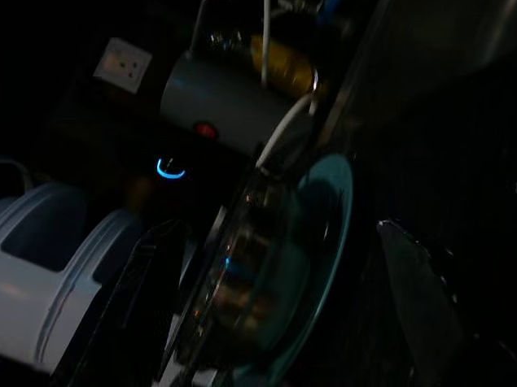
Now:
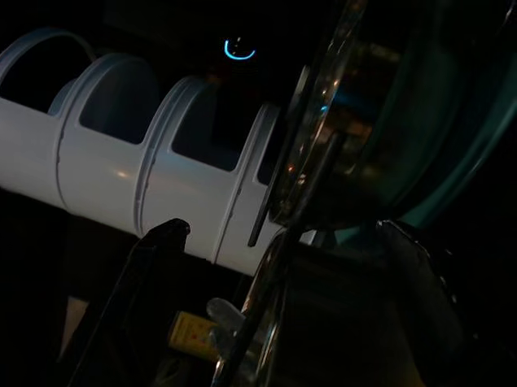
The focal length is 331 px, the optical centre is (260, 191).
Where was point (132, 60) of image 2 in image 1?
[67, 191]
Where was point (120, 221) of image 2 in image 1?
[20, 350]
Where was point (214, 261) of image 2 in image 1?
out of view
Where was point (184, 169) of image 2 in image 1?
hidden
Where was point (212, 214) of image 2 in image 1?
hidden
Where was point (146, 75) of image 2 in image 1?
[77, 202]
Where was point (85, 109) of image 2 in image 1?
[10, 235]
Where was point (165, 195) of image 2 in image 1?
[77, 324]
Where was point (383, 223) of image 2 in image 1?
on the gripper
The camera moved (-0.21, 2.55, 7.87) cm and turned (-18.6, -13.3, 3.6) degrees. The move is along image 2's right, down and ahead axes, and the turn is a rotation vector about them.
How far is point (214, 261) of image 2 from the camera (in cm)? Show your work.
Match in image 1: out of view, so can't triangulate
Estimated depth ≈ 41.8 cm
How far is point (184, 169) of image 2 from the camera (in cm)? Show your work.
Match in image 1: hidden, so can't triangulate
Estimated depth ≈ 38.3 cm
